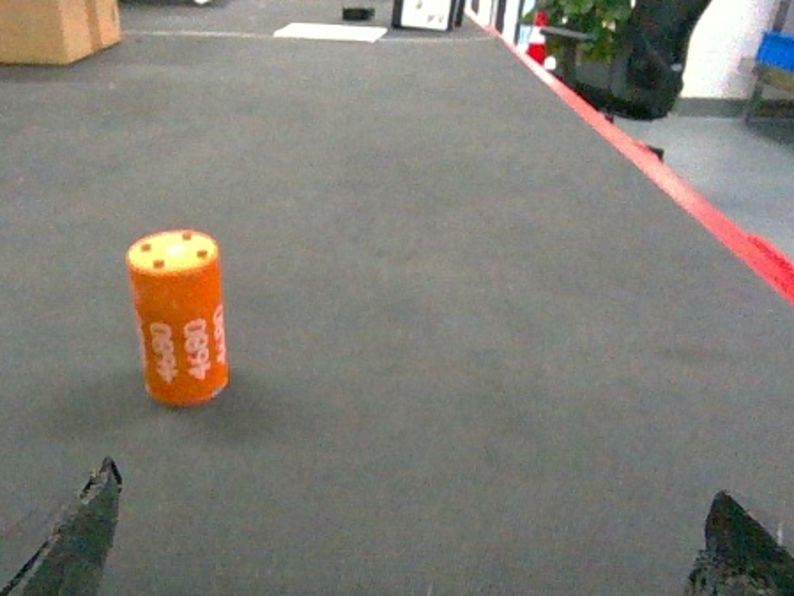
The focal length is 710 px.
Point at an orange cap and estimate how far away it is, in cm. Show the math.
Pixel: (179, 319)
Edges: (170, 230), (186, 406)
Size in the image = sqrt((186 - 170)^2 + (406 - 230)^2) = 177 px
Physical size: about 9.2 cm
Depth = focal length * physical size / size in the image = 710 * 9.2 / 177 = 36.9 cm
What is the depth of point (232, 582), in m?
0.29
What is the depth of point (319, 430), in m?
0.36
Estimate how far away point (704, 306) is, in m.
0.49
